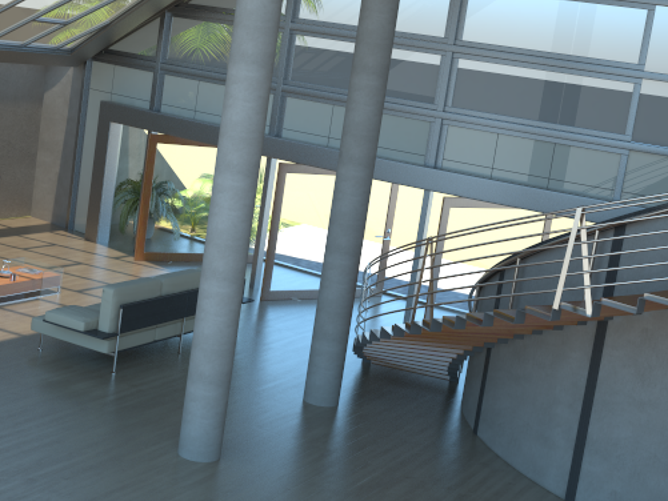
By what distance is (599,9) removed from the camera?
14698mm

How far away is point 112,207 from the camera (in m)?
19.2

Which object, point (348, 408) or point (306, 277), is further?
point (306, 277)

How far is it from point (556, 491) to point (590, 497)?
39 cm

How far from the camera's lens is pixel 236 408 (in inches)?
468

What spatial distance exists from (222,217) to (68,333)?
11.2 feet

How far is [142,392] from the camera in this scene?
11.9 m

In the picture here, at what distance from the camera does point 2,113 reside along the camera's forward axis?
1921 centimetres

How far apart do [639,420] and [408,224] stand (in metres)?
16.0

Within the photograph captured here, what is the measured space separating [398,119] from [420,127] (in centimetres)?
35

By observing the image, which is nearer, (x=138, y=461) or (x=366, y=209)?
(x=138, y=461)

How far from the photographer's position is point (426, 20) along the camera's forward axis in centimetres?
1569

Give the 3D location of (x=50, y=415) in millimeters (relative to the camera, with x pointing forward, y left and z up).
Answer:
(10882, 2626, -1521)

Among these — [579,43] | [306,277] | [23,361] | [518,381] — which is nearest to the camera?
[518,381]

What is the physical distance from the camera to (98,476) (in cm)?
965

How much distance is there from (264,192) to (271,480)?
24.7 ft

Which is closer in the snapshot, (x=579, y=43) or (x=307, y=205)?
(x=579, y=43)

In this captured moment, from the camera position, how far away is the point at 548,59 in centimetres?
1496

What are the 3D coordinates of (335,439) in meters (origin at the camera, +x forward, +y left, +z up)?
(11.43, -0.01, -1.81)

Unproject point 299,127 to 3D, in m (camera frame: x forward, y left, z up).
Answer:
(16.79, 0.50, 1.76)

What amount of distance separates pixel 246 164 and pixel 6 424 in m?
3.21

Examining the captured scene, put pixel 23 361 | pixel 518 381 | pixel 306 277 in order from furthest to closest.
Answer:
pixel 306 277, pixel 23 361, pixel 518 381

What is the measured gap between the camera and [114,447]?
10338mm
